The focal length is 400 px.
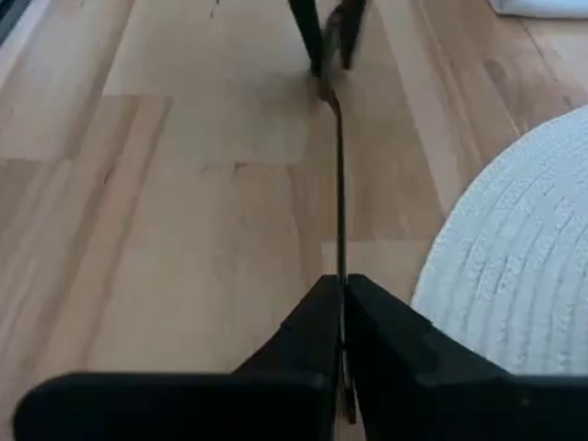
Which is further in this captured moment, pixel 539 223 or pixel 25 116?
pixel 25 116

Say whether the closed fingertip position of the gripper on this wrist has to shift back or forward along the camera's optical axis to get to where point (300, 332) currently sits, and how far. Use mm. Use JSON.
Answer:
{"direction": "back", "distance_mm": 39}

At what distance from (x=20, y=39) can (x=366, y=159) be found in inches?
6.78

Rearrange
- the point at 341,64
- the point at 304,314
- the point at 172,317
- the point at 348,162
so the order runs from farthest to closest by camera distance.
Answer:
the point at 341,64 → the point at 348,162 → the point at 172,317 → the point at 304,314

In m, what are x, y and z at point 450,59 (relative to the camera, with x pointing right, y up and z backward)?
(0.076, 0.078, -0.190)

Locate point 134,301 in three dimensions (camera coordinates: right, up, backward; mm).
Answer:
(-47, -24, -116)

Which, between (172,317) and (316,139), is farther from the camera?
(316,139)

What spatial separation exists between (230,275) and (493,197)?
0.095m

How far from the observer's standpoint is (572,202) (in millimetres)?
140

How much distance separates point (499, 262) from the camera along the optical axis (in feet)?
0.409

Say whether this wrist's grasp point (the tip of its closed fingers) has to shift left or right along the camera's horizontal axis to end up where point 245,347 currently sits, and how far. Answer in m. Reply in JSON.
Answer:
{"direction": "left", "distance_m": 0.026}

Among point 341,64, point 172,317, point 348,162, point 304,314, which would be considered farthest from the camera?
point 341,64

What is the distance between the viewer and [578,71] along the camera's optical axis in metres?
0.189

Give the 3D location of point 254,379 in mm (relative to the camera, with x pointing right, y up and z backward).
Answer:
(-3, -14, -34)

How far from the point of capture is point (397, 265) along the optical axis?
0.125m

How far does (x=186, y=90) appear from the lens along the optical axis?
0.560ft

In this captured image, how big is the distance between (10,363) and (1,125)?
0.098 metres

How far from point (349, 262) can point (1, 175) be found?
0.125 meters

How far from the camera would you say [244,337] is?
111 mm

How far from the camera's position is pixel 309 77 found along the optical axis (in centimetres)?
17.8

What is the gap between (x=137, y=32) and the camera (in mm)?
194

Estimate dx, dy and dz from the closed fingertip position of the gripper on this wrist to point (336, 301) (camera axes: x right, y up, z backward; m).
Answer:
(-0.004, 0.002, 0.025)

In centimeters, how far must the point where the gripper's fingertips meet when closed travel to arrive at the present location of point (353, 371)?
2.4

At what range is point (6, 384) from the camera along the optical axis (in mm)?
103

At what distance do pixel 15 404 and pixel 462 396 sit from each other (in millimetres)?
109

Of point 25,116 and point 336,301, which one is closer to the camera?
point 336,301

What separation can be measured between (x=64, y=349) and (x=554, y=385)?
11.5cm
